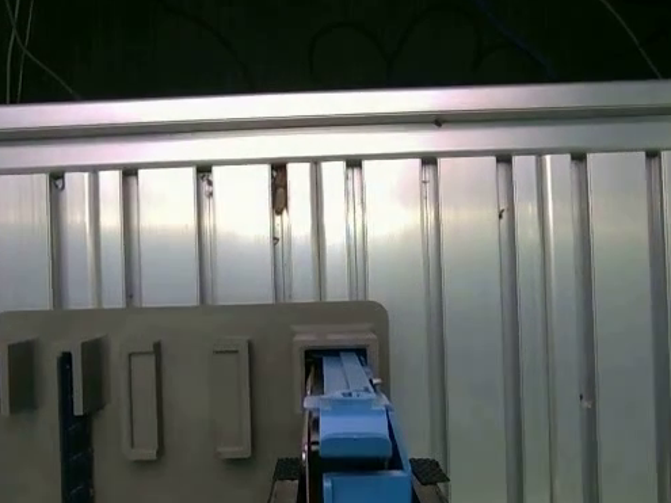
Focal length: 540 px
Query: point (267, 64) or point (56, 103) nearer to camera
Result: Point (56, 103) is closer to the camera.
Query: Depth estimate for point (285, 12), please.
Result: About 113.6 centimetres.
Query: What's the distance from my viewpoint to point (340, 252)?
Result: Its depth is about 28.5 centimetres.
